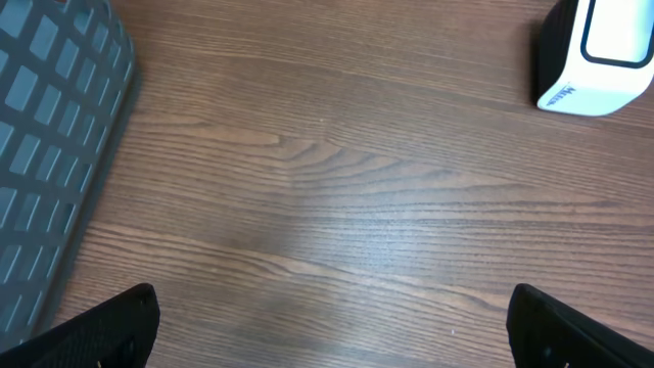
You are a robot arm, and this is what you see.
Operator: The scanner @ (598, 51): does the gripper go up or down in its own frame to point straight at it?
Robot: up
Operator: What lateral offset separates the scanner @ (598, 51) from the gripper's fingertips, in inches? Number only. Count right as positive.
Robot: +10.4
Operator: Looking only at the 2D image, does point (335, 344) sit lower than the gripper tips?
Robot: yes
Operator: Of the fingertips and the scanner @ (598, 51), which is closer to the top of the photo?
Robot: the scanner @ (598, 51)
